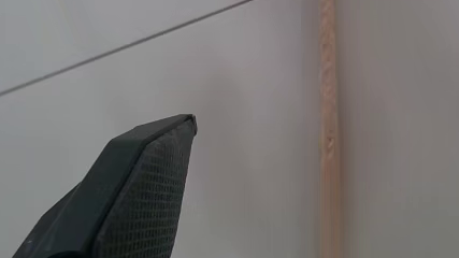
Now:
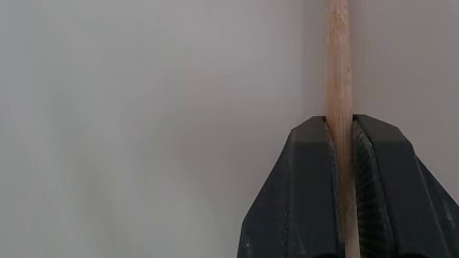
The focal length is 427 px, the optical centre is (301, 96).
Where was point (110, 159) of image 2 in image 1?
hidden
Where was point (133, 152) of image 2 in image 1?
hidden
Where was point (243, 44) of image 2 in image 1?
[252, 122]
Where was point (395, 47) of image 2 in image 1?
[383, 113]
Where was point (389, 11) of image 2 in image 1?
[375, 81]
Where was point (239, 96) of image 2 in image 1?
[253, 169]
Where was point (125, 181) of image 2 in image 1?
hidden
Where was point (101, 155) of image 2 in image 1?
hidden
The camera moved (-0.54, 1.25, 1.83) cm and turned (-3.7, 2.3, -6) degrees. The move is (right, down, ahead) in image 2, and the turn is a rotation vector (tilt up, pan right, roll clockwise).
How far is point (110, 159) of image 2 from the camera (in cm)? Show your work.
Same point in image 1: hidden, so can't triangulate
Estimated depth ≈ 11.9 cm
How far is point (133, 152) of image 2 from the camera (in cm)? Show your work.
Same point in image 1: hidden, so can't triangulate
Estimated depth ≈ 11.9 cm
